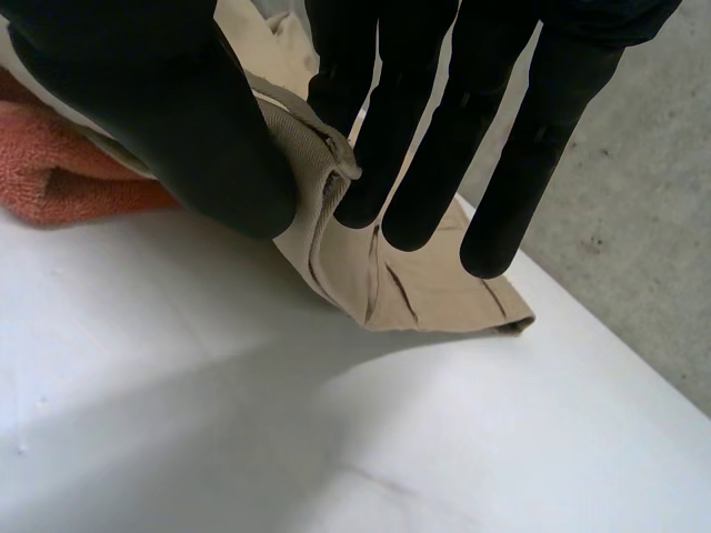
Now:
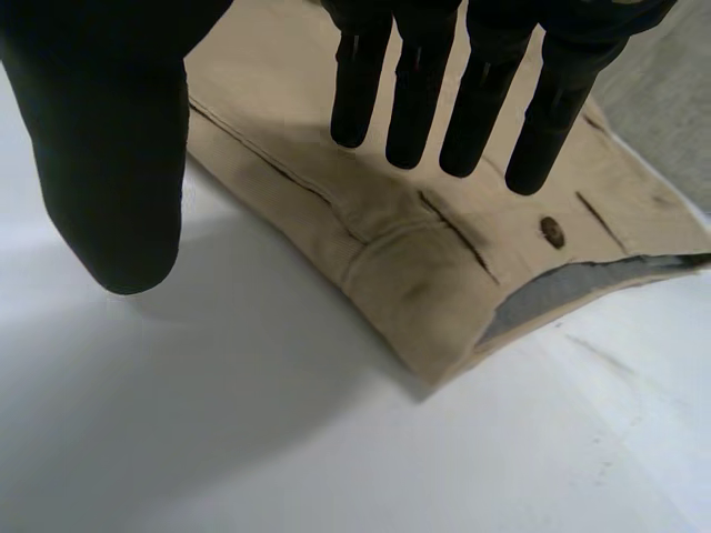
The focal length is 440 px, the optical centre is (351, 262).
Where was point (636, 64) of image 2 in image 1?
[488, 152]
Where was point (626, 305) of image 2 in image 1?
[429, 413]
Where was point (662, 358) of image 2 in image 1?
[460, 468]
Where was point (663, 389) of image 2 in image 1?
[452, 508]
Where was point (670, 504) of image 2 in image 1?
out of view
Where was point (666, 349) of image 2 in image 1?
[468, 456]
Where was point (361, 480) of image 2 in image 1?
out of view
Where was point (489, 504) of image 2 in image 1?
out of view
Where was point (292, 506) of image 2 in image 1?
out of view
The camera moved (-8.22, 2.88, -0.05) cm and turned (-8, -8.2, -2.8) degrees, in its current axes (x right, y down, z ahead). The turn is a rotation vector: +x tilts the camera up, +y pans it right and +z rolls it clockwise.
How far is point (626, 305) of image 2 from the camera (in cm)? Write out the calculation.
Match in image 1: (429, 413)
Lens distortion: small
Corrected for the turn = (429, 413) rotated by (8, 8.2, 2.8) degrees = (486, 356)
Disparity in x = 486 - 626 = -140 px
Pixels from centre = 486 - 351 = 135 px
Depth = (focal length × move right - pixels from centre × move ahead) / disparity = (440 × (-8.22) - 135 × (-0.05)) / (-140) = (-3616.8 - (-6.75)) / (-140) = -3610.05 / (-140) = 25.8 cm
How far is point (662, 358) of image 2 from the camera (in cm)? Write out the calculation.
Match in image 1: (460, 468)
Lens distortion: small
Corrected for the turn = (460, 468) rotated by (8, 8.2, 2.8) degrees = (513, 411)
Disparity in x = 513 - 662 = -149 px
Pixels from centre = 513 - 351 = 162 px
Depth = (focal length × move right - pixels from centre × move ahead) / disparity = (440 × (-8.22) - 162 × (-0.05)) / (-149) = (-3616.8 - (-8.1)) / (-149) = -3608.7 / (-149) = 24.2 cm
